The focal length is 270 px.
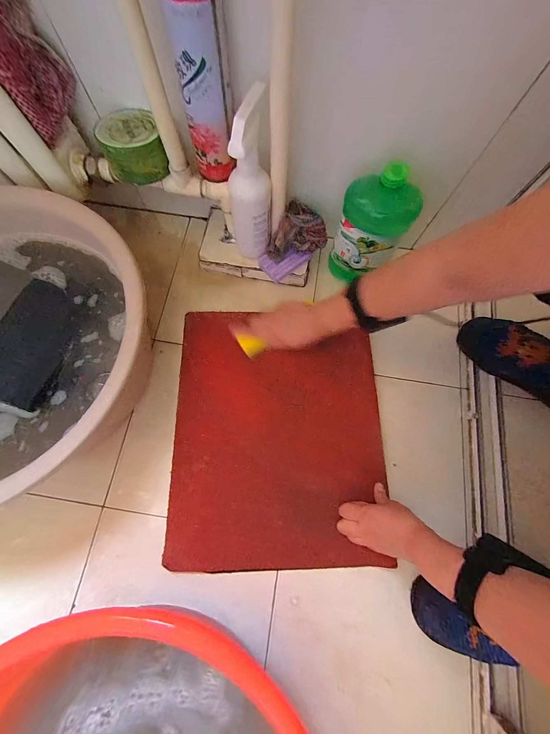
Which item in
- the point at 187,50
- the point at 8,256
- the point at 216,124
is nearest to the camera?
the point at 187,50

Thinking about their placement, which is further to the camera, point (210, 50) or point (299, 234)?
point (299, 234)

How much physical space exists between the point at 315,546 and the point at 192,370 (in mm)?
366

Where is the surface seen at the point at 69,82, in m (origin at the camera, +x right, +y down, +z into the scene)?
(-0.298, -0.412, 0.389)

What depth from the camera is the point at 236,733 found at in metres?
0.316

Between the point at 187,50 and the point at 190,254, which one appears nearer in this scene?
the point at 187,50

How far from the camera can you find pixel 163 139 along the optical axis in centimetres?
38.6

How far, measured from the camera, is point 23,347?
1.362 feet

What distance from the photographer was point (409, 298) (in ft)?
1.061

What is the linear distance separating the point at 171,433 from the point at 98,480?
0.131 meters

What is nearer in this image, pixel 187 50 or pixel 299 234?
pixel 187 50

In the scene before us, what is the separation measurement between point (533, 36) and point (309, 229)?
12.32 inches

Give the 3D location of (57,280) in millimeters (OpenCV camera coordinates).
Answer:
(-362, -145, 447)

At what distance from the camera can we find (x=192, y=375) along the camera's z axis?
49.8 cm

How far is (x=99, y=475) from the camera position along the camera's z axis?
1.476 ft

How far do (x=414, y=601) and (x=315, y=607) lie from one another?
0.151 meters

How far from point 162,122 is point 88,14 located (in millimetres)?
140

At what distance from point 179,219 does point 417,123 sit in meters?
0.473

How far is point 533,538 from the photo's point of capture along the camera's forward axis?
0.436 meters

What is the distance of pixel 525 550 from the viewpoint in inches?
16.89

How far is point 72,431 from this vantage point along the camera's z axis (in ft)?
1.080

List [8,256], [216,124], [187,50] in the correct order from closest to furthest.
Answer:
[187,50] < [216,124] < [8,256]

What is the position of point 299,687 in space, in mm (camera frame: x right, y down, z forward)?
(35, 463, 388)
